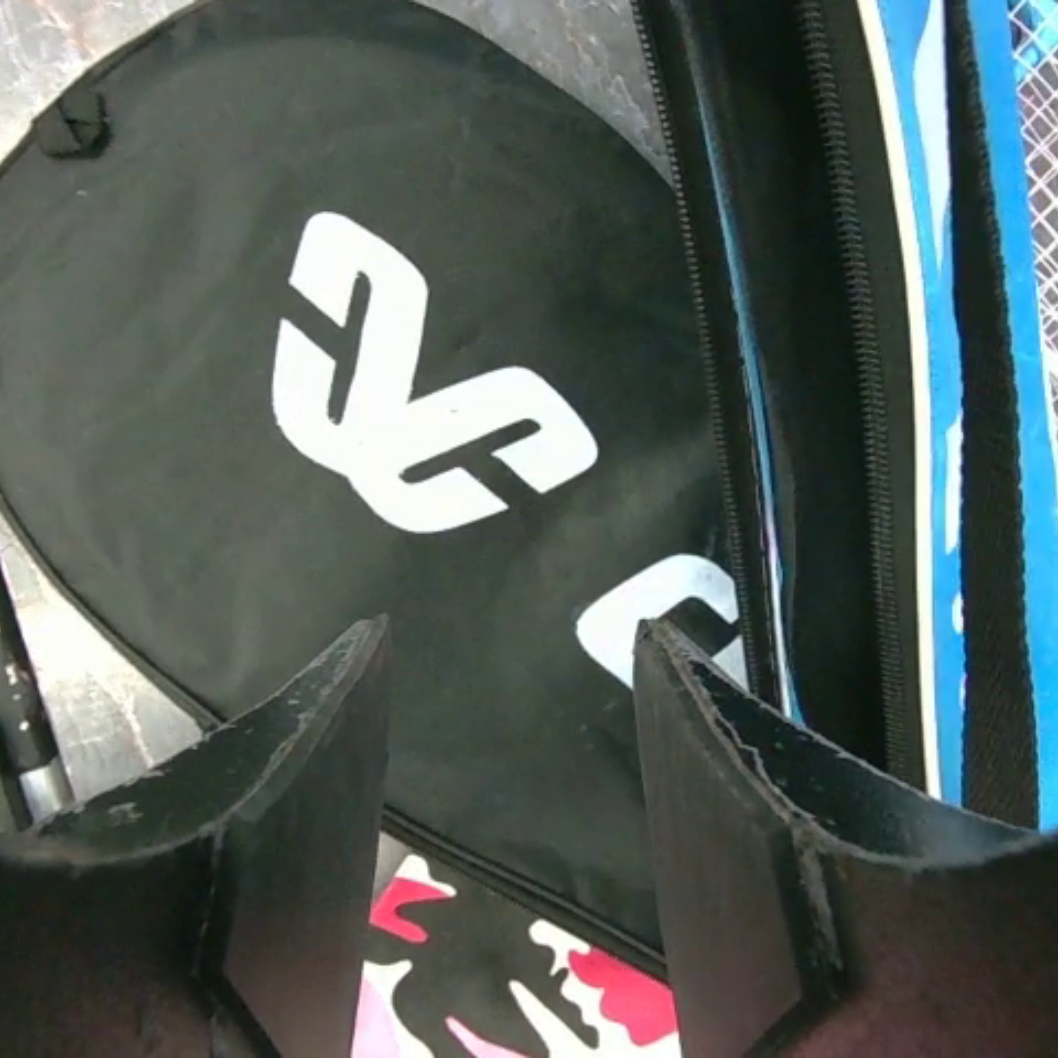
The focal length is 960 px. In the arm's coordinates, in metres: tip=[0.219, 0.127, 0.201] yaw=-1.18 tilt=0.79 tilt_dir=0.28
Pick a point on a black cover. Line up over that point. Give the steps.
Black cover: at (285, 111)
Going straight down, the gripper lands at: (465, 535)
Offset right in the image ≈ -0.053 m
Offset up in the image ≈ 0.128 m
Image right, in the arm's axes = (cos(yaw), sin(yaw)) = (cos(-1.18), sin(-1.18)) = (0.381, -0.925)
Image up, in the arm's axes = (-sin(yaw), cos(yaw)) = (0.925, 0.381)
Move = offset right × image right + offset up × image up = -0.053 × (0.381, -0.925) + 0.128 × (0.925, 0.381) = (0.098, 0.098) m
Goal = tip + move = (0.219, 0.127) + (0.098, 0.098) = (0.317, 0.225) m
Distance to move = √(0.098² + 0.098²) = 0.139 m
Lined up to begin with (within 0.02 m)? 0.139 ≥ 0.02, so no
